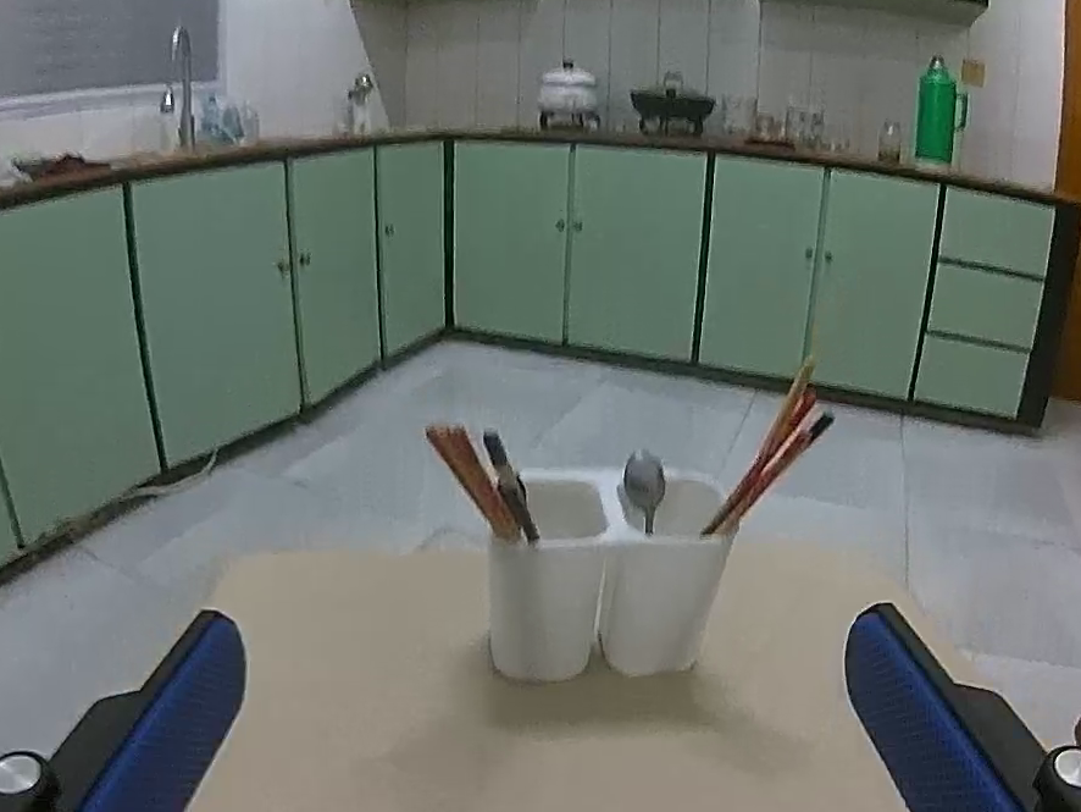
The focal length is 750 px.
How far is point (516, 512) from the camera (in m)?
0.40
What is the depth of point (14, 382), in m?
1.21
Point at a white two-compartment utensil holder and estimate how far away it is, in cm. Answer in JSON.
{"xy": [621, 589], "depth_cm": 44.6}
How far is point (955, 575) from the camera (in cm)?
141.1
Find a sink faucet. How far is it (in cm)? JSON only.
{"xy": [181, 43], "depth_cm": 179.0}
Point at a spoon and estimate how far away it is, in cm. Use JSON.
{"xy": [642, 490], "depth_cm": 48.0}
